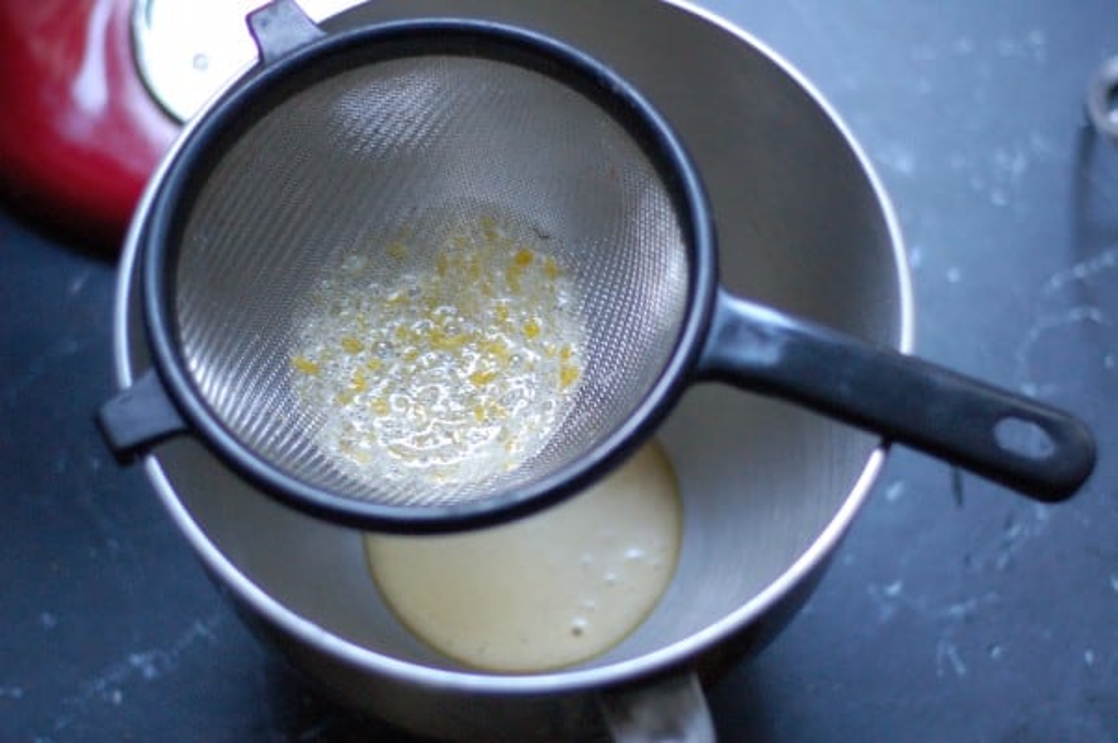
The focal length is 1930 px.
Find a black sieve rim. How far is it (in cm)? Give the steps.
Pixel: (396, 47)
Opposite edges: (145, 286), (714, 231)
Apparent span = sqrt((714 - 145)**2 + (286 - 231)**2) = 572 px
Actual span ~ 17.2 cm
Distance = focal length * actual span / apparent span = 1930 * 17.2 / 572 = 58.0 cm
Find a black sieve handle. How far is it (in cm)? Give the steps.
Pixel: (899, 400)
Opposite edges: (710, 329), (1092, 467)
Apparent span = sqrt((1092 - 710)**2 + (467 - 329)**2) = 406 px
Actual span ~ 11.5 cm
Distance = focal length * actual span / apparent span = 1930 * 11.5 / 406 = 54.7 cm
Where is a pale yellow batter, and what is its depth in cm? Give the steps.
Pixel: (541, 574)
Opposite edges: (400, 615), (678, 530)
Apparent span = sqrt((678 - 400)**2 + (615 - 530)**2) = 291 px
Actual span ~ 10.3 cm
Distance = focal length * actual span / apparent span = 1930 * 10.3 / 291 = 68.3 cm
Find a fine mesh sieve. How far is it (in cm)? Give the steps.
Pixel: (394, 229)
Opposite edges: (168, 307), (676, 218)
Apparent span = sqrt((676 - 168)**2 + (307 - 218)**2) = 516 px
Actual span ~ 17.7 cm
Distance = focal length * actual span / apparent span = 1930 * 17.7 / 516 = 66.2 cm
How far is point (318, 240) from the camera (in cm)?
67.8
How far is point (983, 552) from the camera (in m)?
0.703
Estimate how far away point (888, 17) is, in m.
0.787
